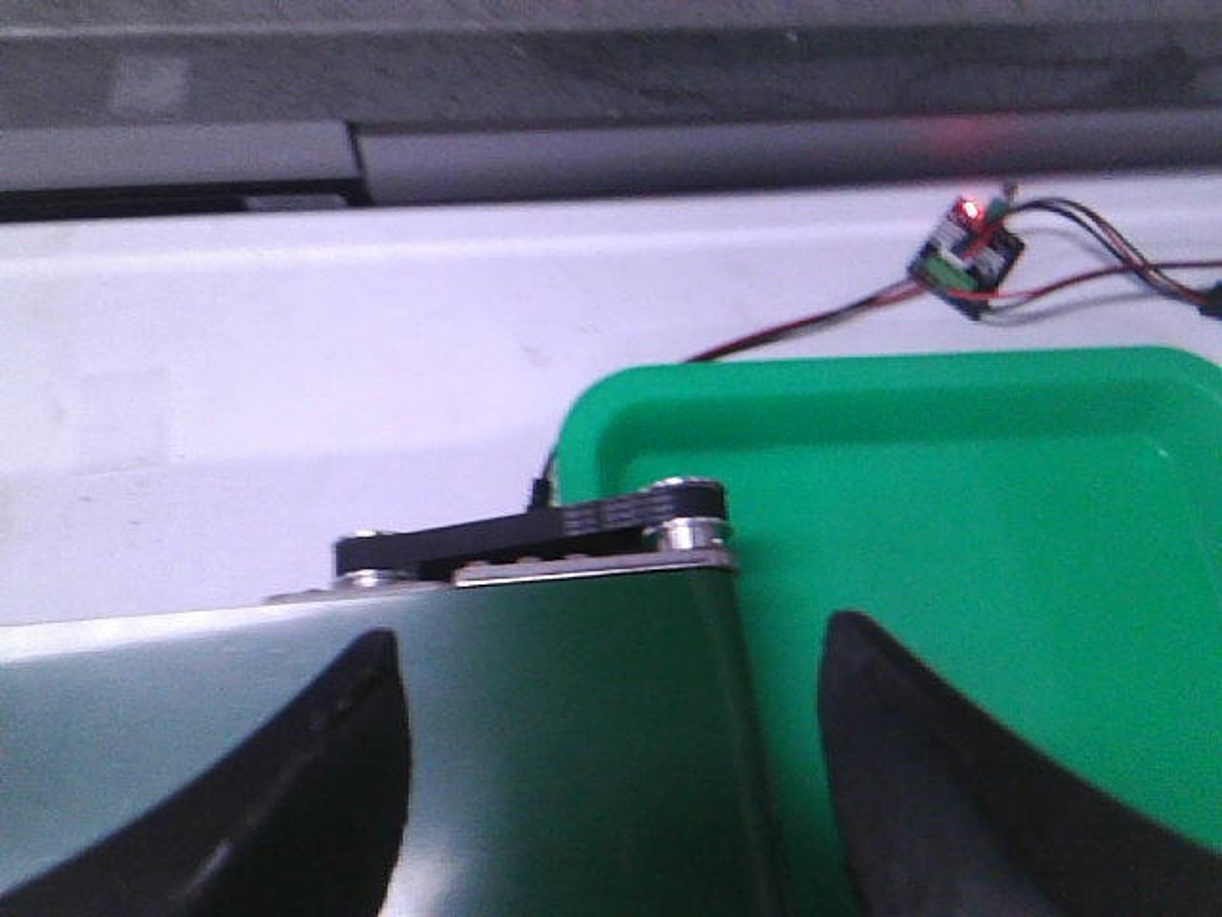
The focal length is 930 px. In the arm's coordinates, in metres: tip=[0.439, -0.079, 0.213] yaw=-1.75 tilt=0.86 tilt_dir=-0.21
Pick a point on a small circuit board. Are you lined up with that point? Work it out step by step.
Small circuit board: pixel (970, 247)
Going straight down, the gripper lands at: (603, 821)
Error right in the image ≈ 0.161 m
Error up in the image ≈ 0.229 m
Image right, in the arm's axes = (cos(yaw), sin(yaw)) = (cos(-1.75), sin(-1.75)) = (-0.178, -0.984)
Image up, in the arm's axes = (-sin(yaw), cos(yaw)) = (0.984, -0.178)
Move = error right × image right + error up × image up = 0.161 × (-0.178, -0.984) + 0.229 × (0.984, -0.178) = (0.197, -0.199) m
Target = tip + move = (0.439, -0.079) + (0.197, -0.199) = (0.636, -0.278) m
Length of the move = √(0.197² + (-0.199)²) = 0.280 m
Lined up (within 0.02 m)? 0.280 ≥ 0.02, so no
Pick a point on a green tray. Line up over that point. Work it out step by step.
Green tray: pixel (995, 574)
Going straight down, the gripper lands at: (603, 821)
Error right in the image ≈ 0.146 m
Error up in the image ≈ 0.090 m
Image right, in the arm's axes = (cos(yaw), sin(yaw)) = (cos(-1.75), sin(-1.75)) = (-0.178, -0.984)
Image up, in the arm's axes = (-sin(yaw), cos(yaw)) = (0.984, -0.178)
Move = error right × image right + error up × image up = 0.146 × (-0.178, -0.984) + 0.090 × (0.984, -0.178) = (0.063, -0.160) m
Target = tip + move = (0.439, -0.079) + (0.063, -0.160) = (0.502, -0.239) m
Length of the move = √(0.063² + (-0.160)²) = 0.172 m
Lined up before the move (within 0.02 m)? 0.172 ≥ 0.02, so no
